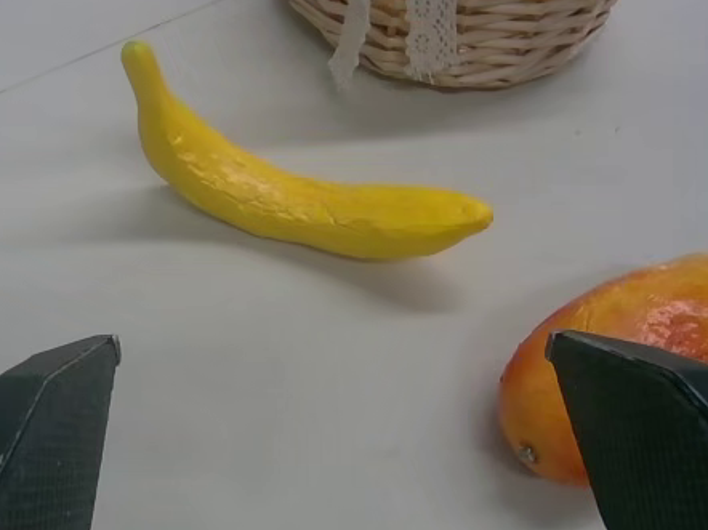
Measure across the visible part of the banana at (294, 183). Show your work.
Real size: about 13.1 cm
Edge pixels: (138, 110), (436, 251)
Apparent size = sqrt((436 - 138)^2 + (251 - 110)^2) = 330 px
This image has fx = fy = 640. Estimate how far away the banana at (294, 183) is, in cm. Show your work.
Distance from the camera = focal length * real size / apparent size = 640 * 13.1 / 330 = 25.4 cm
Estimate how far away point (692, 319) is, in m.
0.199
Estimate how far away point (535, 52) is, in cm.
29.4
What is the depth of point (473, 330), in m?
0.237
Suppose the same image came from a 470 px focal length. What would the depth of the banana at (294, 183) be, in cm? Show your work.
Distance from the camera = focal length * real size / apparent size = 470 * 13.1 / 330 = 18.7 cm
